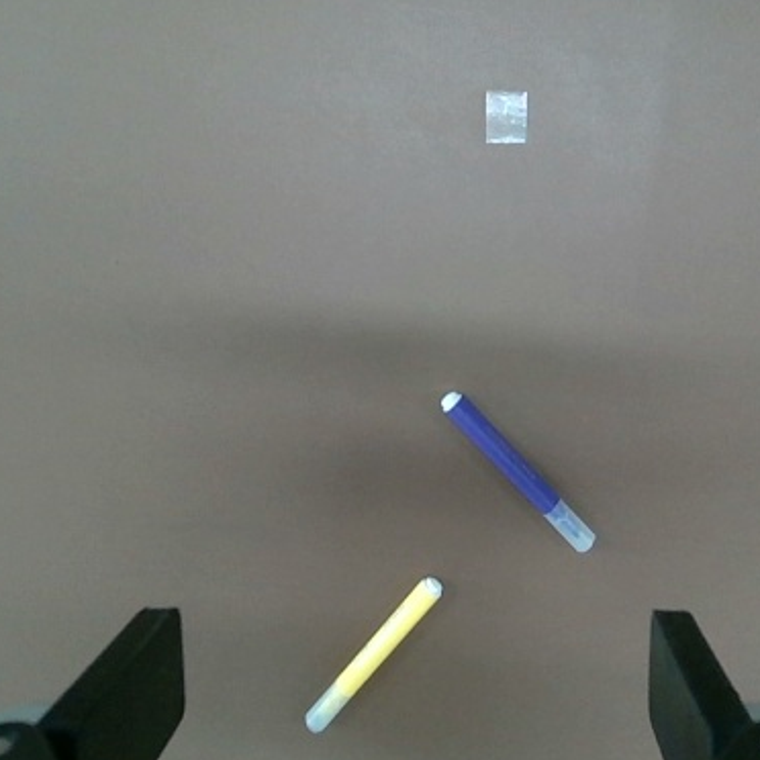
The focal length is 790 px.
(1) Estimate the distance from the camera to the purple pen located at (464, 413). In cm, please.
Solution: 48.8
(2) Estimate the distance from the camera to the yellow pen located at (428, 591). In cm, please.
Solution: 50.5
(3) Left/right offset of the purple pen located at (464, 413) with respect to the end effector? In cm, please.
Solution: 0.8 to the right
